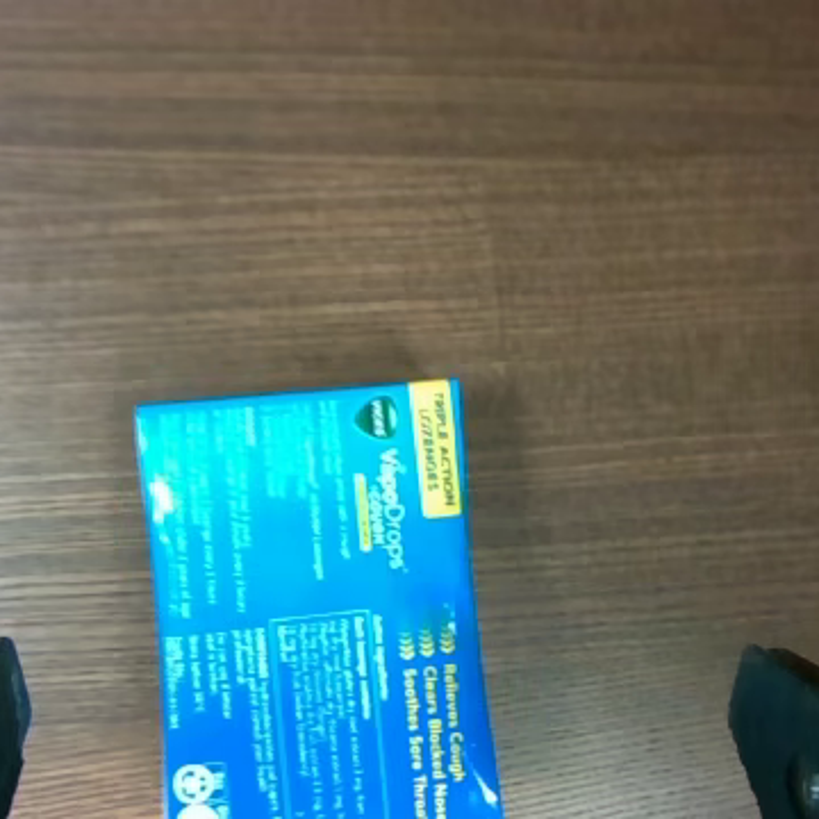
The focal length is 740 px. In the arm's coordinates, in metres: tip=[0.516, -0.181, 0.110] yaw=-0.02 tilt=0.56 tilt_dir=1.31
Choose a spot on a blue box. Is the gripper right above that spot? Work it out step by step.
Blue box: at (326, 724)
Where the gripper would land: (345, 587)
Error right in the image: about -0.004 m
Error up in the image: about -0.033 m
Image right, in the arm's axes = (cos(yaw), sin(yaw)) = (cos(-0.02), sin(-0.02)) = (1.000, -0.020)
Image up, in the arm's axes = (-sin(yaw), cos(yaw)) = (0.020, 1.000)
Move = error right * image right + error up * image up = -0.004 * (1.000, -0.020) + (-0.033) * (0.020, 1.000) = (-0.005, -0.033) m
New position = tip + move = (0.516, -0.181) + (-0.005, -0.033) = (0.511, -0.214) m
Distance to move = sqrt((-0.005)^2 + (-0.033)^2) = 0.033 m
Lined up (within 0.02 m)? 0.033 >= 0.02, so no
